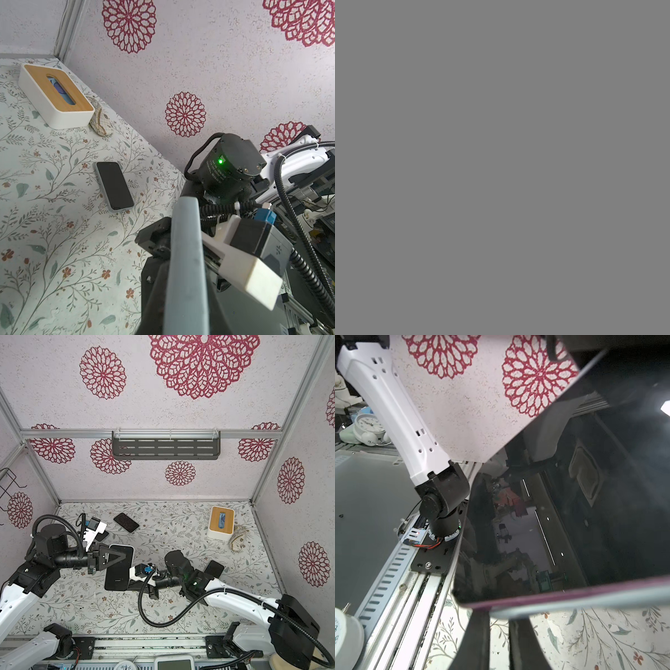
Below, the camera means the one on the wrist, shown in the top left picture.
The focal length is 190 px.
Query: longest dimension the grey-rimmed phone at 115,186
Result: Roughly 14.8 centimeters.
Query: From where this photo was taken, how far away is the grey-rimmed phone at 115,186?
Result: Roughly 52.3 centimeters.
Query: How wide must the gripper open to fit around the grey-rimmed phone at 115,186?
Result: Roughly 7.3 centimeters.
